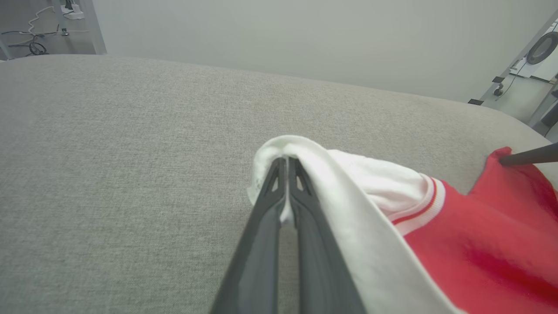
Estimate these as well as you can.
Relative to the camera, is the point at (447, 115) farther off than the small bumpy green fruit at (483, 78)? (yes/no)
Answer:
I can't answer that: there isn't a small bumpy green fruit in the photo.
Which lies at a shorter distance from the camera: the point at (154, 235) or the point at (166, 104)?
Answer:
The point at (154, 235).
